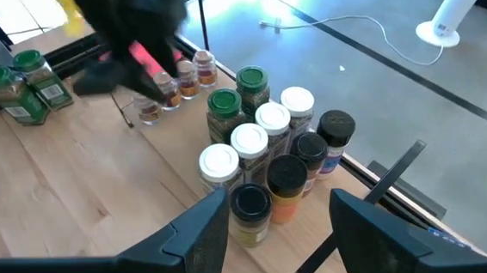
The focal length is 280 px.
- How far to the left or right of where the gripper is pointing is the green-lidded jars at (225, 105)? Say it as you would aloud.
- Five centimetres left.
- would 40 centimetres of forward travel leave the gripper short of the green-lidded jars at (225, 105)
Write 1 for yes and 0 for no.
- 0
